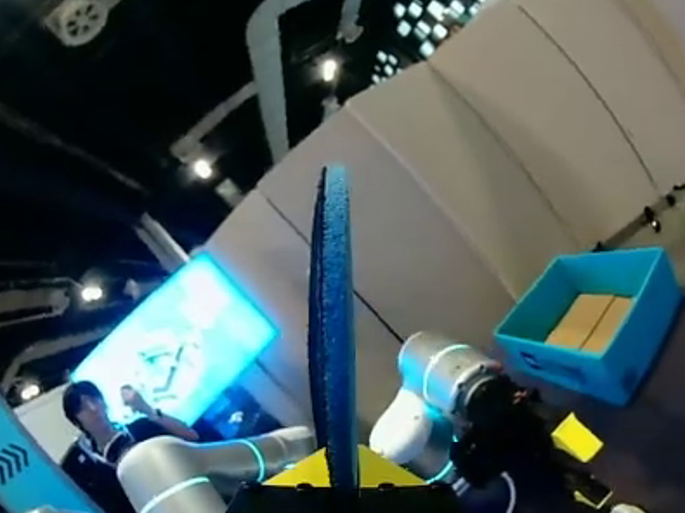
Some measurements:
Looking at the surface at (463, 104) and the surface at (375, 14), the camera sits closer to the surface at (463, 104).
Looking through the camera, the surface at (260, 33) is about 4.15 m away.
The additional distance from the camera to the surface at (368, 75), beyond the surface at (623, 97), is 3.38 m.
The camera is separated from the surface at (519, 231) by 2.09 m.
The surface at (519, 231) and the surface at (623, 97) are 1.25 m apart.
